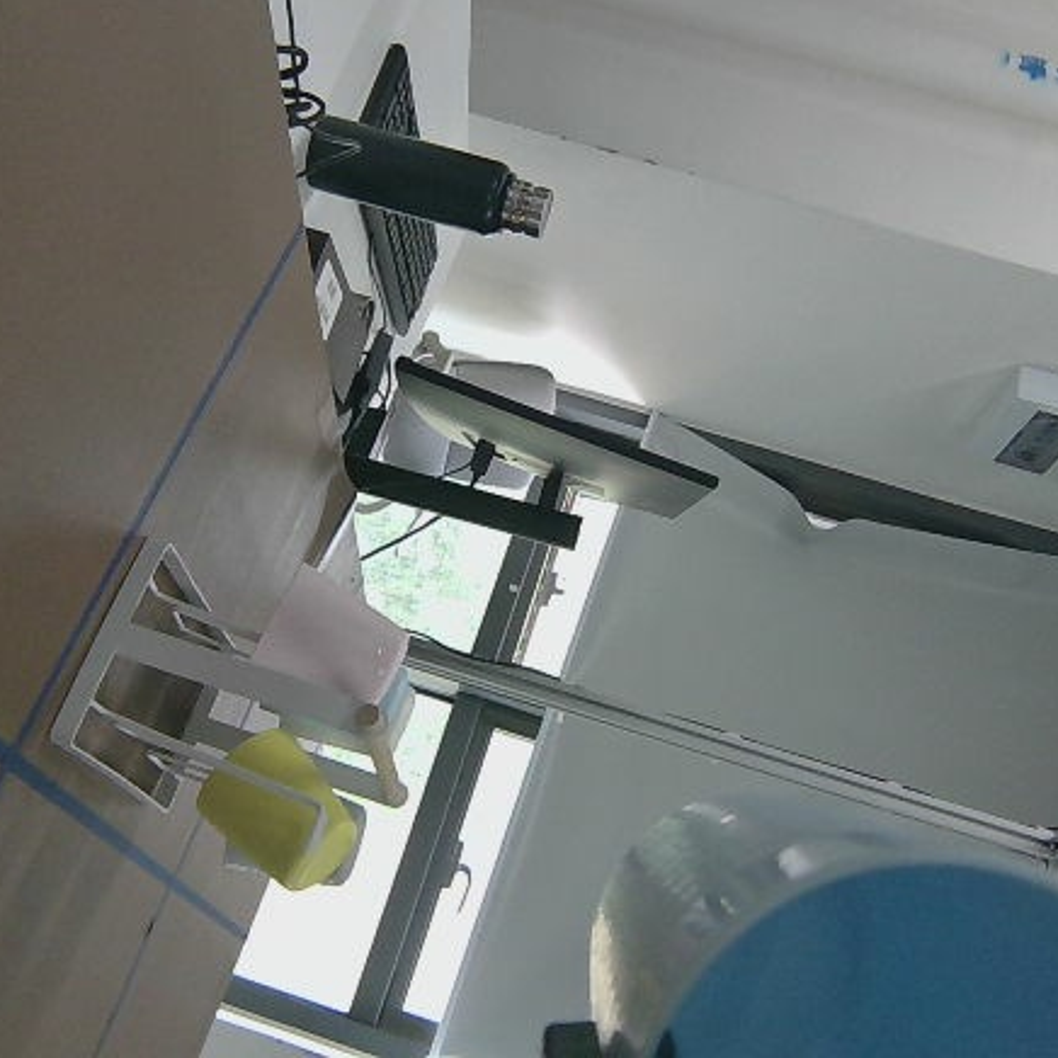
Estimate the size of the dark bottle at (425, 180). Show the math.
Physical size ≈ 22.7 cm
Edge pixels: (310, 149), (547, 213)
Size in the image = √((547 - 310)² + (213 - 149)²) = 245 px
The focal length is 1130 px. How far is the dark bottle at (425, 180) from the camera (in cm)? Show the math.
Depth = focal length × physical size / size in the image = 1130 × 22.7 / 245 = 104.7 cm
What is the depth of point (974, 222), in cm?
230.1
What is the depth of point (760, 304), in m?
2.61
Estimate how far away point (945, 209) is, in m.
2.31
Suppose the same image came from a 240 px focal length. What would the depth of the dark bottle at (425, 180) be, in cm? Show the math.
Depth = focal length × physical size / size in the image = 240 × 22.7 / 245 = 22.2 cm
